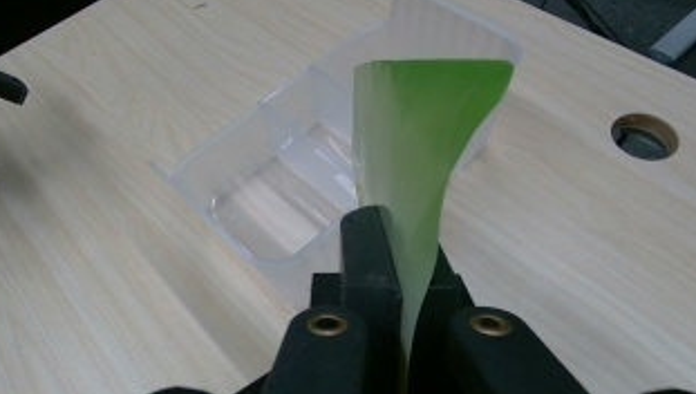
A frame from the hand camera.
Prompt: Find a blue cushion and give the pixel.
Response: no blue cushion in view

Prompt: Give me the depth of the container located at (298, 173). Report lengths in mm.
Response: around 399 mm

